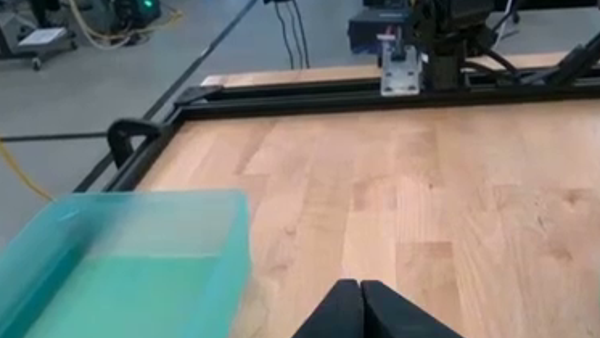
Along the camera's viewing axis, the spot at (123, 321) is 41.0 cm out.
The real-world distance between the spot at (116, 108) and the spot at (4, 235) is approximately 119.9 cm.
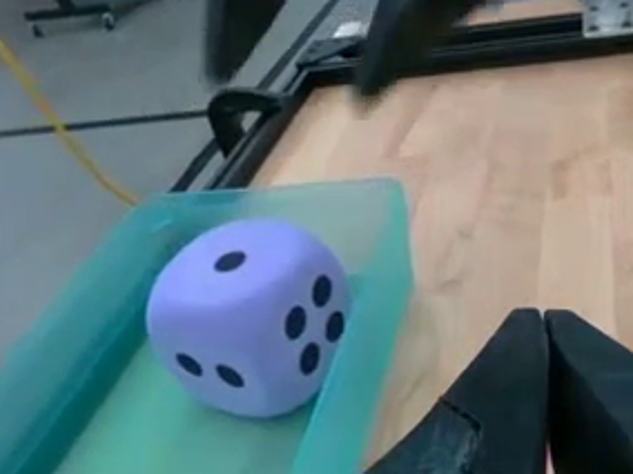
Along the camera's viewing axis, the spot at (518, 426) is 6.7 cm out.
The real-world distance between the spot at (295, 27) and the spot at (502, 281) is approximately 326.7 cm.
